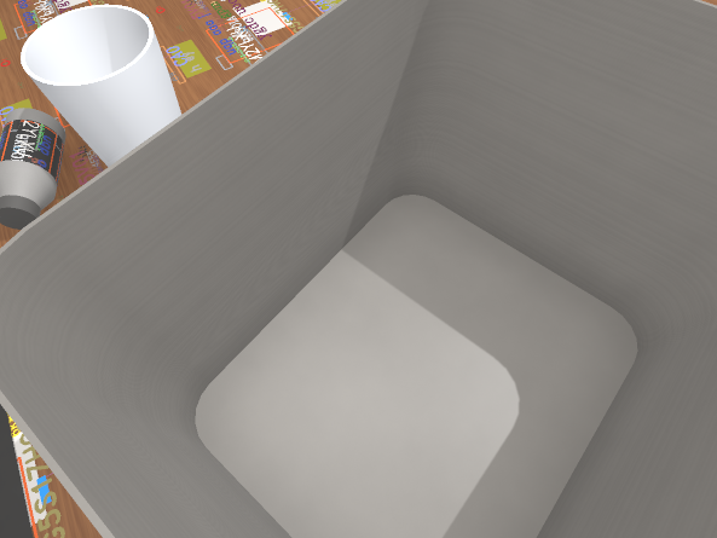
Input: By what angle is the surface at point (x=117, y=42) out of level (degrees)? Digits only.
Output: 86
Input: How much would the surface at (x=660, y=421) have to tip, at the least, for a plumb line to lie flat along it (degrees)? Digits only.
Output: 0
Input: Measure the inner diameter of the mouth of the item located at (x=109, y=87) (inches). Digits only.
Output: 3.6
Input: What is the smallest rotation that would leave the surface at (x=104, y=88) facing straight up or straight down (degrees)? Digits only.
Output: 88
